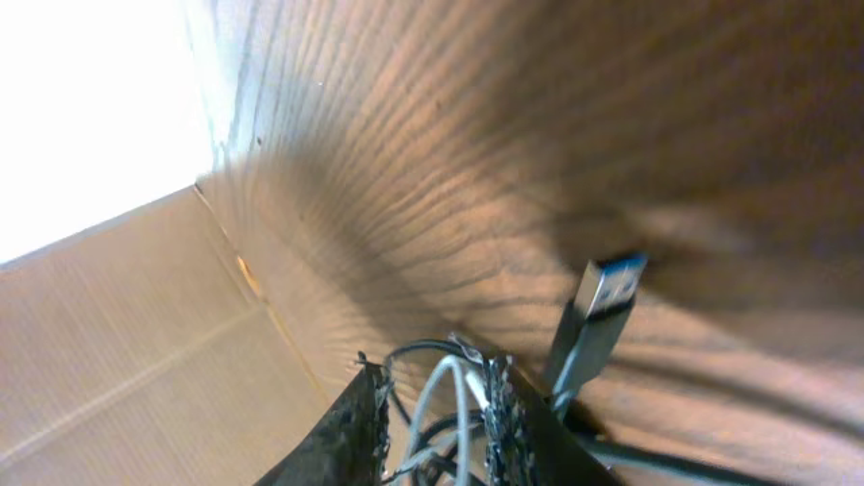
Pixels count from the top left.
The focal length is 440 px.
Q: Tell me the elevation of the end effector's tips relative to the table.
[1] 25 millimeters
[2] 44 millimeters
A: [2]
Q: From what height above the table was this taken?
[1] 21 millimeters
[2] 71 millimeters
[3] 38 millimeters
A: [2]
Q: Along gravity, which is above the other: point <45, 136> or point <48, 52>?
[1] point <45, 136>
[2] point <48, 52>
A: [1]
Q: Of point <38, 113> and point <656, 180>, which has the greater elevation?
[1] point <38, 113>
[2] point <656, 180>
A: [1]
